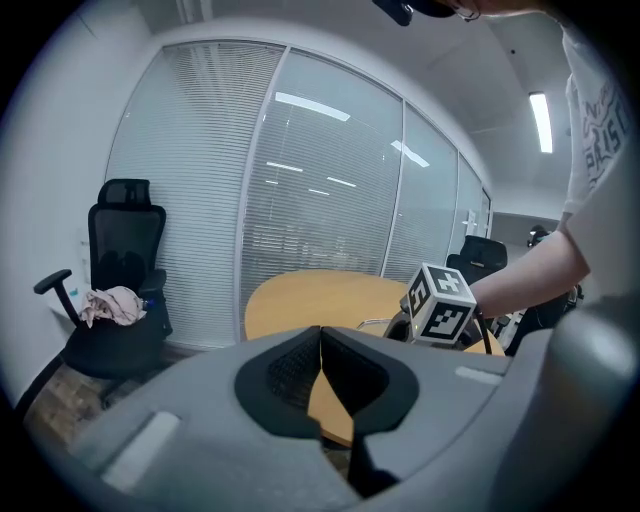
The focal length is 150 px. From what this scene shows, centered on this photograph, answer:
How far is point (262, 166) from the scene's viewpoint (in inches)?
31.63

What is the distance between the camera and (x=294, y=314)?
42.7 cm

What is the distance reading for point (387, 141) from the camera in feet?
3.329

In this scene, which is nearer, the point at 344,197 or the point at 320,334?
the point at 320,334

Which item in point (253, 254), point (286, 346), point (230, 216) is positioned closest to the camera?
point (286, 346)

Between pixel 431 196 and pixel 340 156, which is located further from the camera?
pixel 431 196

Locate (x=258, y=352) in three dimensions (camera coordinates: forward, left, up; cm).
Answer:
(6.7, 3.2, -5.2)

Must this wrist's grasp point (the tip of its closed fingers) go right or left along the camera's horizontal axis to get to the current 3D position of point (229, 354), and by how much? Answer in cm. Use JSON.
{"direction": "left", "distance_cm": 5.5}

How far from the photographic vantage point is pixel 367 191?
1.051m

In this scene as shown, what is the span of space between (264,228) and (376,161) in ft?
3.176

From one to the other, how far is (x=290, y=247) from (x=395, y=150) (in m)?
1.182

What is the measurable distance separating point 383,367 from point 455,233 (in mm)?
2368

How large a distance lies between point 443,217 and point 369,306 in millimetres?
1637

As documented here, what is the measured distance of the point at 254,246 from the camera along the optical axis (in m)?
0.892

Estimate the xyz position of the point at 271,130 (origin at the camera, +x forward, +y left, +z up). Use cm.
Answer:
(76.2, 29.9, 76.5)

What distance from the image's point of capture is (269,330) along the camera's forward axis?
0.336 meters

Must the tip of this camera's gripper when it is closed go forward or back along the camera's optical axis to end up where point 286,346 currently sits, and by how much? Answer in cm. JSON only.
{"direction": "back", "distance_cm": 3.4}

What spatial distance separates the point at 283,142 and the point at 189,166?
593mm

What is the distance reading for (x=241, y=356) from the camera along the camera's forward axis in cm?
6.3

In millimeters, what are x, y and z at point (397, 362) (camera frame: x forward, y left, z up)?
(57, -36, -51)

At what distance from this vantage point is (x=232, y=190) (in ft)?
2.554

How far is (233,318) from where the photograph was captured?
3.093ft

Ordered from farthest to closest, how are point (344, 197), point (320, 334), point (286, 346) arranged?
1. point (344, 197)
2. point (320, 334)
3. point (286, 346)

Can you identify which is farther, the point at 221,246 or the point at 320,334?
the point at 221,246

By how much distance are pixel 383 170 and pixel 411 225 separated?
0.564 metres

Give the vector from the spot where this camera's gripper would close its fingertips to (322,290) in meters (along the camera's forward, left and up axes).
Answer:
(0.531, -0.004, -0.108)

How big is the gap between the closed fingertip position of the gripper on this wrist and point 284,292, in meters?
0.485
